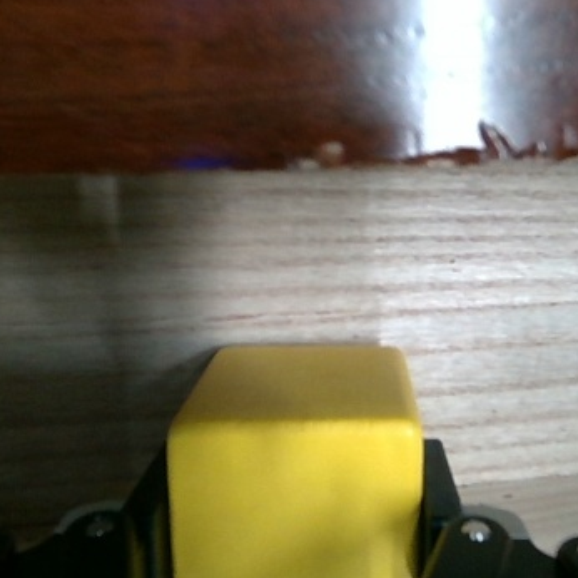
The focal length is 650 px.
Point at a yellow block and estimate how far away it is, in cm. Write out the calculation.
Position in the image: (293, 440)
Edge pixels: (171, 491), (420, 491)
Size in the image = 420 - 171 = 249 px
Real size ≈ 5.1 cm
Distance = focal length × real size / size in the image = 650 × 5.1 / 249 = 13.3 cm
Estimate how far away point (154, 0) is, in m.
0.077
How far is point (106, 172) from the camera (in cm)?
8.0
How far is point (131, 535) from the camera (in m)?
0.117
